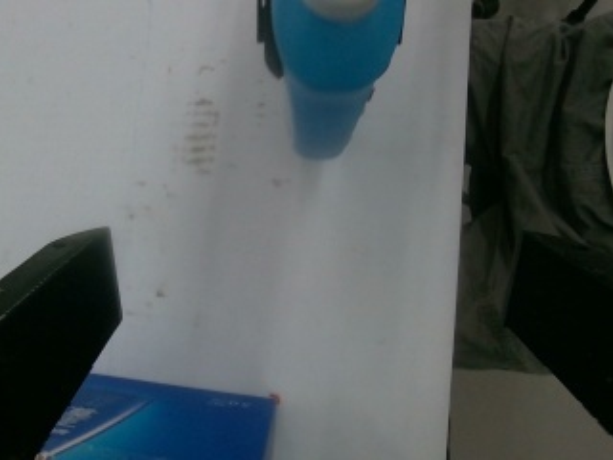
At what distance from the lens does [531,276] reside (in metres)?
0.089

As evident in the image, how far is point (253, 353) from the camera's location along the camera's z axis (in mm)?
360

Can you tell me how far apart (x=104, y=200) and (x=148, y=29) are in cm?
17.2

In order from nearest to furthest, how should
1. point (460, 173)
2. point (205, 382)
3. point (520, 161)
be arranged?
1. point (205, 382)
2. point (460, 173)
3. point (520, 161)

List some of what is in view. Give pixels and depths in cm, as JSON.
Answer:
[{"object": "bottle", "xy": [332, 87], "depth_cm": 19.0}]

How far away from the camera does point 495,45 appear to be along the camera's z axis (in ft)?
1.721

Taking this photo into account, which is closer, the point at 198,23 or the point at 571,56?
the point at 198,23

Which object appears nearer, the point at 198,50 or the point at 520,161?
the point at 198,50

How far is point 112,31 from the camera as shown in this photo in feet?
1.278

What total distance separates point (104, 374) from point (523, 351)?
422 millimetres

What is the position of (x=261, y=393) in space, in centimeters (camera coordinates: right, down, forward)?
(-4.0, 14.1, 35.6)

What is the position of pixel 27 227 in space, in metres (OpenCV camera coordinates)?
(-0.263, -0.003, 0.368)

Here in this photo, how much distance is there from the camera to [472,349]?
469 mm

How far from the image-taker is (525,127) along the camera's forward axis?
51.4 centimetres

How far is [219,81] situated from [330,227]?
17.2 centimetres

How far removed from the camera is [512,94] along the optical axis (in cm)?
51.2

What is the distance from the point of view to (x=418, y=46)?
15.44 inches

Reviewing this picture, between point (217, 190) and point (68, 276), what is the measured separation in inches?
12.12
